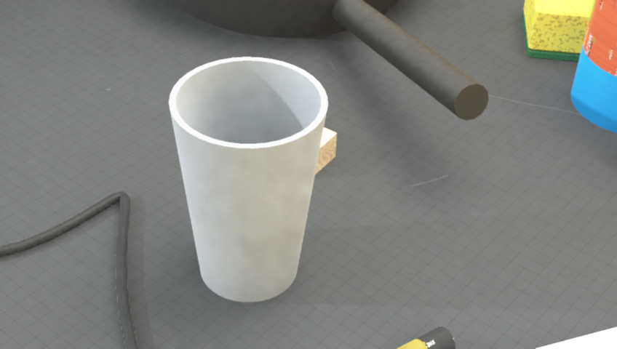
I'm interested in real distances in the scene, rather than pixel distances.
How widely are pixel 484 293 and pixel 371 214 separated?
8.4 cm

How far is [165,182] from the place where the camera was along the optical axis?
59.3 centimetres

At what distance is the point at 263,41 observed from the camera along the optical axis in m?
0.720

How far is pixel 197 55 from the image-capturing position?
0.702m

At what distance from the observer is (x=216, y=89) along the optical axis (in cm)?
50.2

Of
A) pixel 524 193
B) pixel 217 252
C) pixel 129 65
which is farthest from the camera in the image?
pixel 129 65

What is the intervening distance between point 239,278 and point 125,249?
0.073 m

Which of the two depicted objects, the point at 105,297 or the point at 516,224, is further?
the point at 516,224

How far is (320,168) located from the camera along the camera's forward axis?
607mm

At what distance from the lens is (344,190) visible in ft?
1.950

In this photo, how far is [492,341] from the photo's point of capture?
0.506m

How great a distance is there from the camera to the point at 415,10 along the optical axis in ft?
2.502

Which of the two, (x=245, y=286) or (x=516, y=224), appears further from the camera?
(x=516, y=224)

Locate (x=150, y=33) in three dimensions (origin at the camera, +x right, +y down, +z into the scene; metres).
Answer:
(-0.114, -0.102, 0.723)

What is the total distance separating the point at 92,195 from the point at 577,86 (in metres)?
0.322

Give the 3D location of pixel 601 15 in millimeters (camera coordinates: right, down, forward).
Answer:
(181, -98, 621)

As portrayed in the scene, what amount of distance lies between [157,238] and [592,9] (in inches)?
12.17
